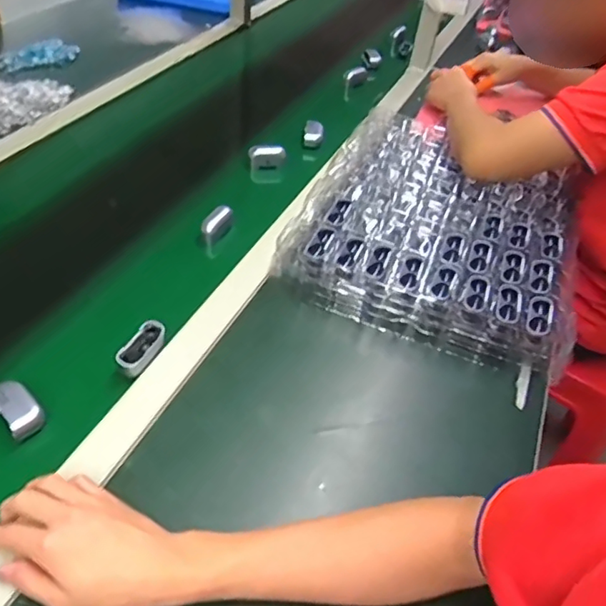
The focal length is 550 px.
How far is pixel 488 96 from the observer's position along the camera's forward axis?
1.153m

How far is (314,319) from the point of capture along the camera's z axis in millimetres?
650

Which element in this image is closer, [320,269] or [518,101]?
[320,269]

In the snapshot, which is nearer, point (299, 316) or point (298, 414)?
point (298, 414)

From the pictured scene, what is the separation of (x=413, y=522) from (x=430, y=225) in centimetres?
42.5

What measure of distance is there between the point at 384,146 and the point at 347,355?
404 mm

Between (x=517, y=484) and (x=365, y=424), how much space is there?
0.216 meters

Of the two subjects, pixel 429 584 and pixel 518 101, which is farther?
pixel 518 101

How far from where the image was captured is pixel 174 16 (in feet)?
4.328

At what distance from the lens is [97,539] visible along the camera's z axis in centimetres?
39.8

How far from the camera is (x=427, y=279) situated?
666mm

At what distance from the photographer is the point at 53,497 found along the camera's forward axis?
426 mm

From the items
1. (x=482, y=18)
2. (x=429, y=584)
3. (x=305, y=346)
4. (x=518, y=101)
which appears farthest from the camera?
(x=482, y=18)

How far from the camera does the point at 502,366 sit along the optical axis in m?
0.617

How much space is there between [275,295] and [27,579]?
37.3 cm

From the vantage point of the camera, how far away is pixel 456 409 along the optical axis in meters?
0.575

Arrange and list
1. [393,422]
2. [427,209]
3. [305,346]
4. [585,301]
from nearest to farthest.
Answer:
[393,422] < [305,346] < [427,209] < [585,301]

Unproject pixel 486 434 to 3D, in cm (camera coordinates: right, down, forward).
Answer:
(18.4, 13.2, 55.3)

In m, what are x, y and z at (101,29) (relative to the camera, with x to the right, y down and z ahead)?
(-0.437, -0.591, 1.200)

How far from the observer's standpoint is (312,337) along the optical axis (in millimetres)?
633

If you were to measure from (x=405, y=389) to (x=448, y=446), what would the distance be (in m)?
0.074

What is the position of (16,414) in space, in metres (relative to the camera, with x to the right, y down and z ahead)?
(-0.257, 0.100, 0.496)

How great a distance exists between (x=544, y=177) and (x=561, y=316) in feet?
1.076
